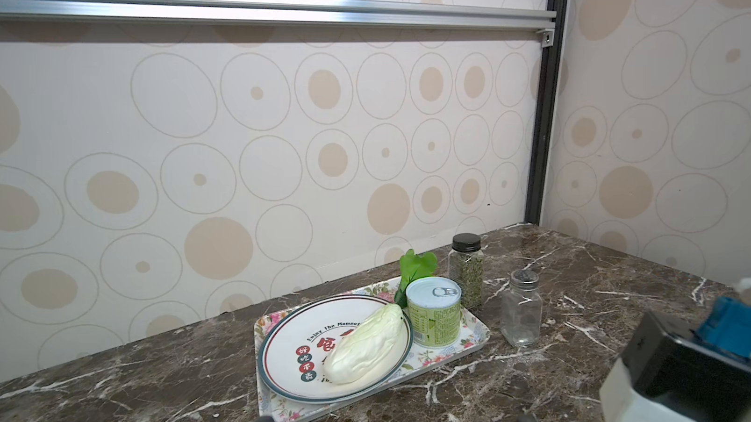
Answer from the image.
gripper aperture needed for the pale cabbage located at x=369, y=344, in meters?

0.046 meters

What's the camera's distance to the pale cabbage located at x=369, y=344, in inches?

14.5 inches

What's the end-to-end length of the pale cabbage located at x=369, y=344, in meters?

0.115 meters

